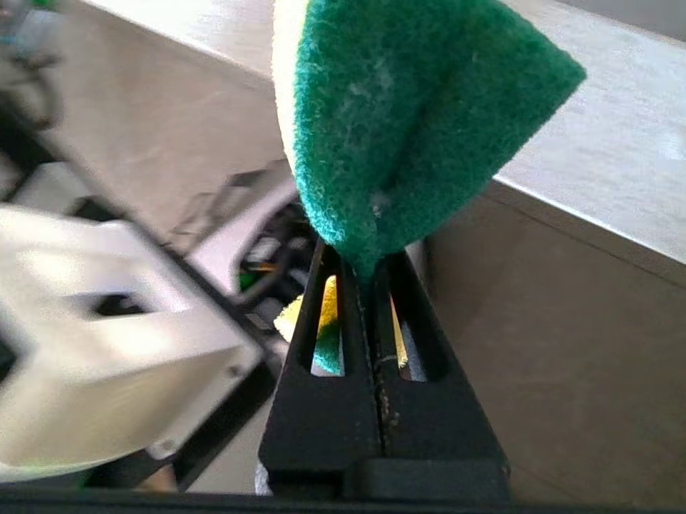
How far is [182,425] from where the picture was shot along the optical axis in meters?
0.433

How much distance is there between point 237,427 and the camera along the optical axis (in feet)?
1.414

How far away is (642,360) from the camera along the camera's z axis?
4.186 ft

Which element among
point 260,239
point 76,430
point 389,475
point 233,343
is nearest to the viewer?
point 389,475

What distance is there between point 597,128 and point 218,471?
0.416 m

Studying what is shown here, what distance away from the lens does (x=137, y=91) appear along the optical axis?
1.582 m

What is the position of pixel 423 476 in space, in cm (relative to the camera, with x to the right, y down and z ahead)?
(1.1, 3.1, 6.5)

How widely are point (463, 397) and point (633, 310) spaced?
4.602ft

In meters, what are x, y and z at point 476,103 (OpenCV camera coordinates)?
(0.026, -0.031, 0.093)

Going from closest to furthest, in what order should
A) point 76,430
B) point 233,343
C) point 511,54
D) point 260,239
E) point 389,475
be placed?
point 389,475
point 511,54
point 76,430
point 233,343
point 260,239

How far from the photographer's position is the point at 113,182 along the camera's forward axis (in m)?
1.731

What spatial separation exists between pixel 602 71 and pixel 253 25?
225 millimetres

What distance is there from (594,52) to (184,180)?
1.518 metres

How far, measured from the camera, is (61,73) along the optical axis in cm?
170.2

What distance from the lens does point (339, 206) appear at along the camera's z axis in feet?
0.326

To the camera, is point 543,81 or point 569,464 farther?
point 569,464

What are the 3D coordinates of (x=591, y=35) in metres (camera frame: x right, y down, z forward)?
(0.140, -0.126, 0.266)

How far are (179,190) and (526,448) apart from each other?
1413 mm

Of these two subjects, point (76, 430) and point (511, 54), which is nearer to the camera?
point (511, 54)

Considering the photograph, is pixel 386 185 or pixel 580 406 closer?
pixel 386 185

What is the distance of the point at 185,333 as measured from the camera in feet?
1.140

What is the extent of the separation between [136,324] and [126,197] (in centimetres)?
161.0

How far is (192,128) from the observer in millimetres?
1534
